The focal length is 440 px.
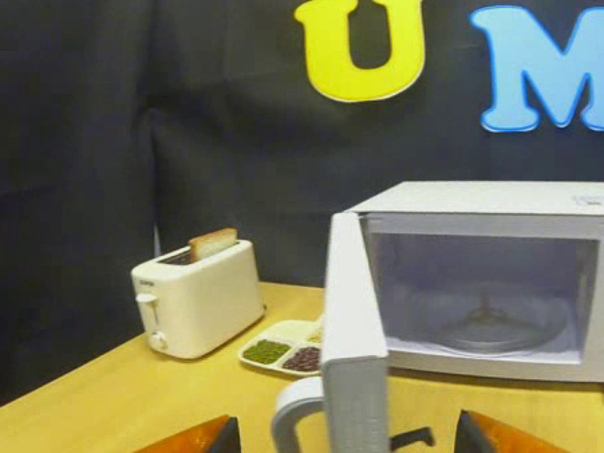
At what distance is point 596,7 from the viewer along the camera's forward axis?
2.052 feet

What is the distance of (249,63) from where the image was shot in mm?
1008

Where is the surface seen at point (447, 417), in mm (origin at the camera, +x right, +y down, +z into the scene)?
(155, 240, 418)

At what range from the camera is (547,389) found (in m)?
0.42

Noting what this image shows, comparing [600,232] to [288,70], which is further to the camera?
[288,70]

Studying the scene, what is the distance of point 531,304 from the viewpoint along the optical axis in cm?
56.9

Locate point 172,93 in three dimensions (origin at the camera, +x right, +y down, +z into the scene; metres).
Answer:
(-0.350, -0.404, 1.083)

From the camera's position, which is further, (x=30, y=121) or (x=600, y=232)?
(x=30, y=121)

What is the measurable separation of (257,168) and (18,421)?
2.612ft

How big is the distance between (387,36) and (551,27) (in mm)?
346

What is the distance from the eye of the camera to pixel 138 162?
109.6 cm

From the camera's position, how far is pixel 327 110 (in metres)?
0.94

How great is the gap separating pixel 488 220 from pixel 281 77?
0.72 meters

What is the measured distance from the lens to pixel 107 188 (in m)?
1.03

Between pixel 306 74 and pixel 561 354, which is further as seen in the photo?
pixel 306 74

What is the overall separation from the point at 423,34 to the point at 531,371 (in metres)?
0.76

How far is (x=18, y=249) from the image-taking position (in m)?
0.85
